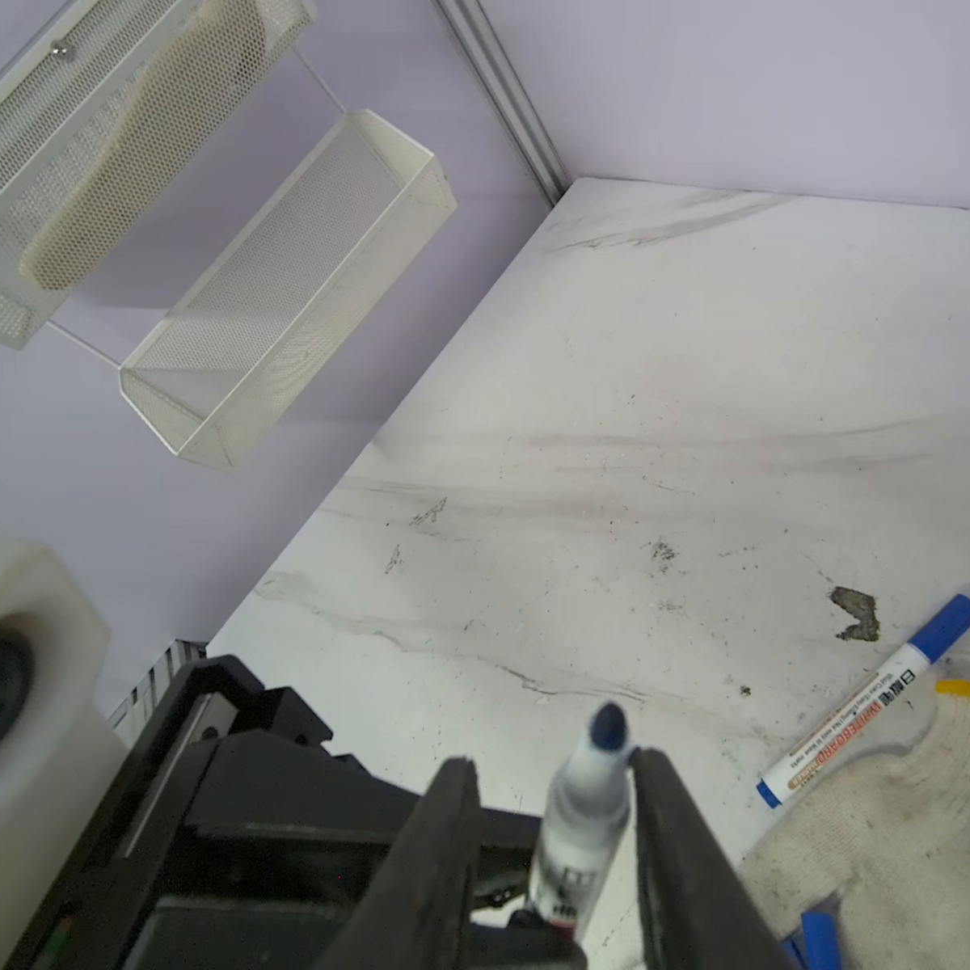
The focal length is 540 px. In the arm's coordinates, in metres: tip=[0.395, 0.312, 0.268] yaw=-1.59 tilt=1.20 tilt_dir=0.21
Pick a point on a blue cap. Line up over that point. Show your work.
Blue cap: at (959, 614)
Spot straight below the gripper: (794, 870)
Gap right in the image ≈ 0.104 m
Gap up in the image ≈ 0.092 m
Image right, in the arm's axes = (cos(yaw), sin(yaw)) = (cos(-1.59), sin(-1.59)) = (-0.019, -1.000)
Image up, in the arm's axes = (-sin(yaw), cos(yaw)) = (1.000, -0.019)
Move = gap right · image right + gap up · image up = 0.104 · (-0.019, -1.000) + 0.092 · (1.000, -0.019) = (0.090, -0.106) m
Goal = tip + move = (0.395, 0.312) + (0.090, -0.106) = (0.485, 0.206) m
Length of the move = √(0.090² + (-0.106)²) = 0.139 m
Lined up to begin with (within 0.02 m)? 0.139 ≥ 0.02, so no
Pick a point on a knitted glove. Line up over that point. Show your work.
Knitted glove: at (964, 840)
Spot straight below the gripper: (794, 870)
Gap right in the image ≈ 0.072 m
Gap up in the image ≈ 0.006 m
Image right, in the arm's axes = (cos(yaw), sin(yaw)) = (cos(-1.59), sin(-1.59)) = (-0.019, -1.000)
Image up, in the arm's axes = (-sin(yaw), cos(yaw)) = (1.000, -0.019)
Move = gap right · image right + gap up · image up = 0.072 · (-0.019, -1.000) + 0.006 · (1.000, -0.019) = (0.005, -0.072) m
Goal = tip + move = (0.395, 0.312) + (0.005, -0.072) = (0.400, 0.240) m
Length of the move = √(0.005² + (-0.072)²) = 0.072 m
Lined up to begin with (within 0.02 m)? 0.072 ≥ 0.02, so no
